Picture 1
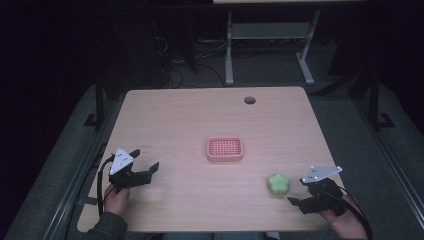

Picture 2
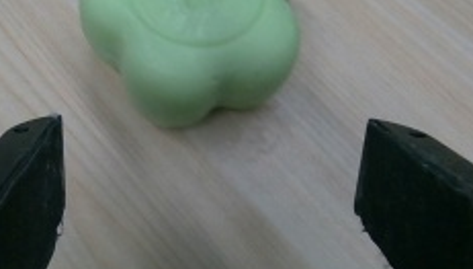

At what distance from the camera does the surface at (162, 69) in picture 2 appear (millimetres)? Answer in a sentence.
As far as I can tell, the surface at (162, 69) in picture 2 is 114 mm from the camera.
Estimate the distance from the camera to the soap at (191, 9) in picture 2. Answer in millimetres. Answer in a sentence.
From the lens, the soap at (191, 9) in picture 2 is about 117 mm away.
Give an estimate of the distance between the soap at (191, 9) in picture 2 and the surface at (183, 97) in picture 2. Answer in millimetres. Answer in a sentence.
The distance separating the soap at (191, 9) in picture 2 and the surface at (183, 97) in picture 2 is roughly 24 mm.
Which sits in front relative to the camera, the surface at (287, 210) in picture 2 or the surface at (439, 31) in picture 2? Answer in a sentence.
Between the surface at (287, 210) in picture 2 and the surface at (439, 31) in picture 2, the one that comes first in depth is the surface at (287, 210) in picture 2.
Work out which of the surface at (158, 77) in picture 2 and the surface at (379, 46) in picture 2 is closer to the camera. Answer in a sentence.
The nearer to the camera, of the surface at (158, 77) in picture 2 and the surface at (379, 46) in picture 2, is the surface at (158, 77) in picture 2.
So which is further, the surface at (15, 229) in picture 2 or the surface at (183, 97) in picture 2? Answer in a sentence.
Of the surface at (15, 229) in picture 2 and the surface at (183, 97) in picture 2, the one with the larger depth is the surface at (183, 97) in picture 2.
